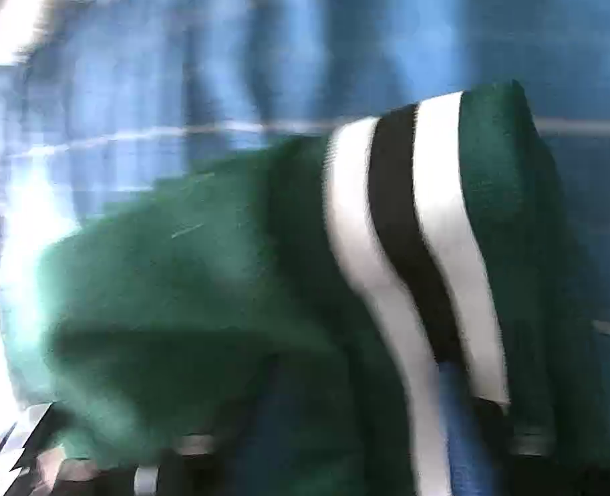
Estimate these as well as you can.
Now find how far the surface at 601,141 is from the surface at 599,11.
~53 millimetres.

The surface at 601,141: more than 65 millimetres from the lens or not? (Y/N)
Y.

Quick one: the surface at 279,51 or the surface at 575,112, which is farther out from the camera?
The surface at 279,51.

